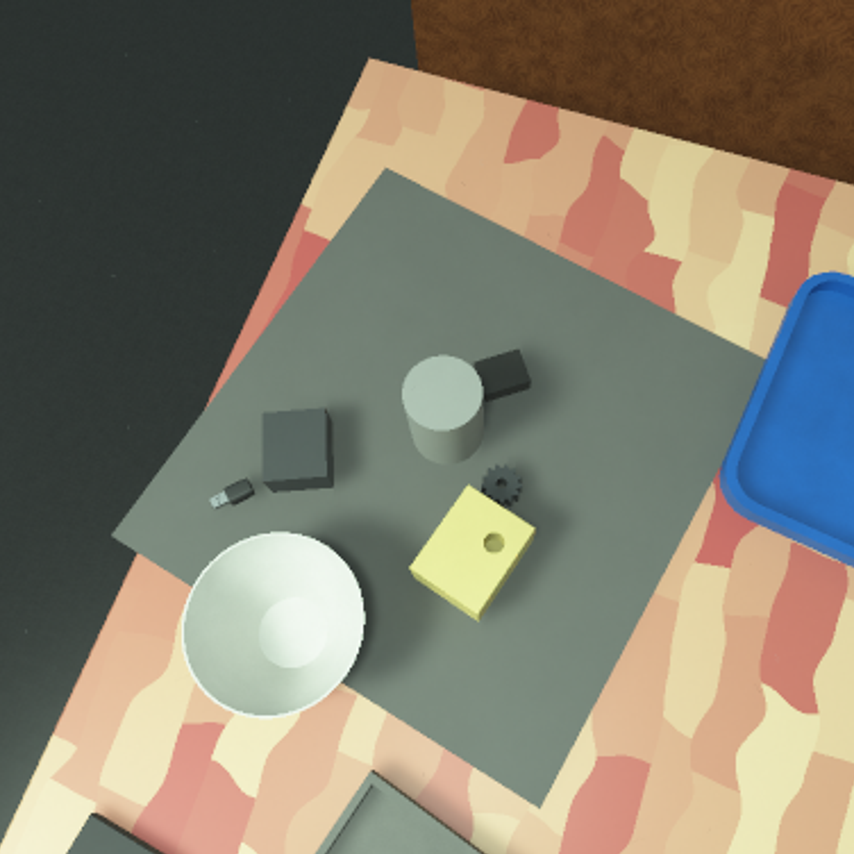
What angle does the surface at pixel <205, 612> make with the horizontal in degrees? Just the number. 64
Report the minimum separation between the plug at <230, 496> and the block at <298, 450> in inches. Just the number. 0.5
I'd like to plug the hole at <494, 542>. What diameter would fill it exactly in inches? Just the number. 0.6
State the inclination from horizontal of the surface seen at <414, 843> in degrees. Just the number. 0
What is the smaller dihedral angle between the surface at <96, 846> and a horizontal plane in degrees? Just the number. 1
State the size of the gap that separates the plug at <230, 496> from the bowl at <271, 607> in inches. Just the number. 2.4
